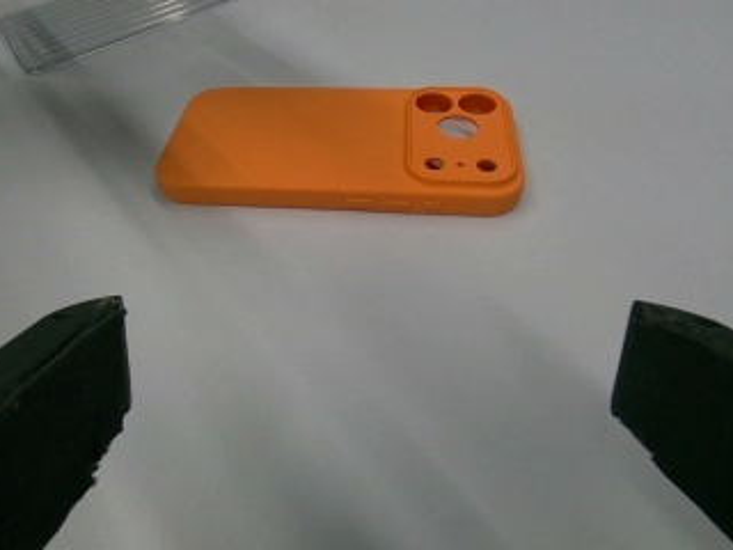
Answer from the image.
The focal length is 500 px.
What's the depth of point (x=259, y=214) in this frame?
The camera is 202 mm from point (x=259, y=214).
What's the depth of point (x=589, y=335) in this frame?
The camera is 167 mm from point (x=589, y=335).
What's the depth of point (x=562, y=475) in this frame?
The camera is 139 mm from point (x=562, y=475).
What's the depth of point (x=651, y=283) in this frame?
The camera is 180 mm from point (x=651, y=283).
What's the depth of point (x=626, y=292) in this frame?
The camera is 178 mm from point (x=626, y=292).
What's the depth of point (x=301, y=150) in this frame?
The camera is 210 mm from point (x=301, y=150).
